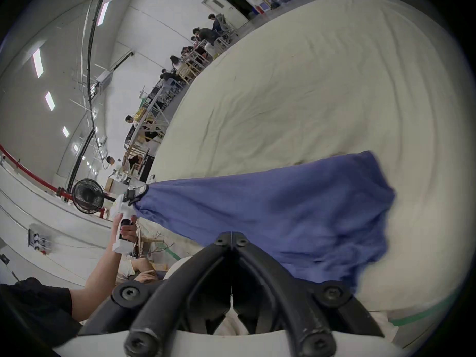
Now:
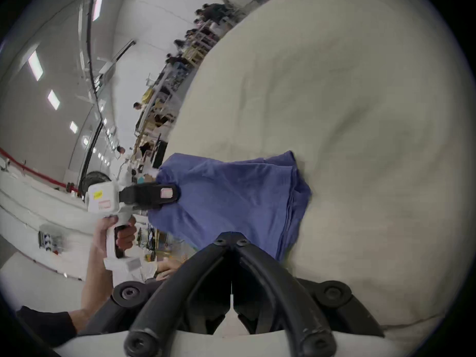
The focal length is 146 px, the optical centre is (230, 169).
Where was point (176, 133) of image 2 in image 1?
[162, 152]
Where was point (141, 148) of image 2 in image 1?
[130, 161]
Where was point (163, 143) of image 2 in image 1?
[151, 158]
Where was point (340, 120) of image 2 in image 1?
[251, 151]
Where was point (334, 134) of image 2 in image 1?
[246, 160]
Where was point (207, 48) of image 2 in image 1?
[200, 67]
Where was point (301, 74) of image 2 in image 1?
[241, 116]
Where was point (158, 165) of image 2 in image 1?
[144, 179]
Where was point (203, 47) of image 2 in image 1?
[196, 66]
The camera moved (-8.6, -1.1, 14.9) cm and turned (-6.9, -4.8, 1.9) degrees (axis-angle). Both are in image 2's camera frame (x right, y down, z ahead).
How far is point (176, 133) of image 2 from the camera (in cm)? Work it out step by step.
Same point in image 1: (162, 152)
Lens distortion: too large to triangulate
Depth by eye: about 86.7 cm
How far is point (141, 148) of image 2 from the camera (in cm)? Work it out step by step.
Same point in image 1: (130, 161)
Lens distortion: too large to triangulate
Depth by eye: about 361.7 cm
